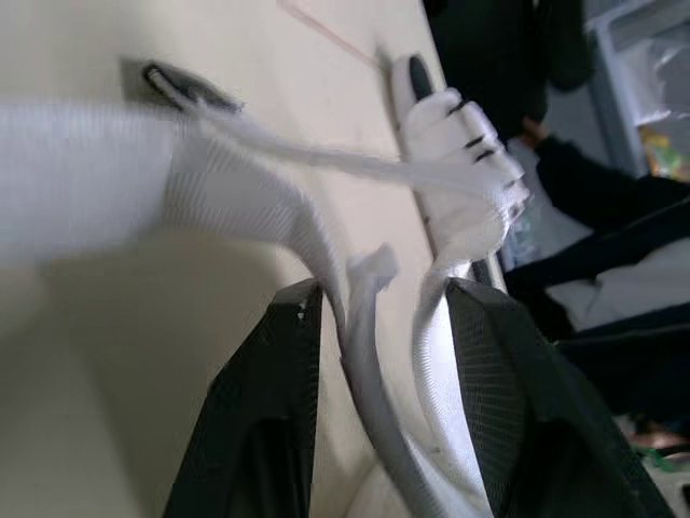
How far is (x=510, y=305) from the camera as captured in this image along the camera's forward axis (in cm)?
7.7

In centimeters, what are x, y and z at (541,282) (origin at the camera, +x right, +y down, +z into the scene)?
(45.0, 5.2, 97.3)

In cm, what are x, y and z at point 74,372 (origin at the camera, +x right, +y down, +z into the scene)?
(-4.8, 2.0, 7.5)

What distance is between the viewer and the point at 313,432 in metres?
0.077

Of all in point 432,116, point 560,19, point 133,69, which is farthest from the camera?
point 560,19

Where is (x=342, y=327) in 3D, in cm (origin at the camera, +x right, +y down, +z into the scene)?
(-0.1, 1.3, 8.4)

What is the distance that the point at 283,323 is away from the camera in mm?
74

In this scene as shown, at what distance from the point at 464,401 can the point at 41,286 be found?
0.081 m

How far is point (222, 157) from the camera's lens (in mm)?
82

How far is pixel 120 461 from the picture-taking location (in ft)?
0.251

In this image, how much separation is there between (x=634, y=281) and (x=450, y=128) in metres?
0.785

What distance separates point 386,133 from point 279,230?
0.245m

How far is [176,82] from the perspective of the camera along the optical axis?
4.23 inches

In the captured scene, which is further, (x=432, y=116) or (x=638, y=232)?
(x=638, y=232)

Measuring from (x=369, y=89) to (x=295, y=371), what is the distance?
0.276m

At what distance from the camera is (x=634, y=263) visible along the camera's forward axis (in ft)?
2.982

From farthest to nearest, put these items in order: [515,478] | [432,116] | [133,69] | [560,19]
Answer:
[560,19] > [432,116] > [133,69] > [515,478]

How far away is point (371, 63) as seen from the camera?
1.060ft

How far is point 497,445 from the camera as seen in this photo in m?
0.070

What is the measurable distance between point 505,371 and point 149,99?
101 mm

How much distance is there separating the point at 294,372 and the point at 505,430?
0.112 ft

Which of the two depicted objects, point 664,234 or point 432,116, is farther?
point 664,234

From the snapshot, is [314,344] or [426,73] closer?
[314,344]
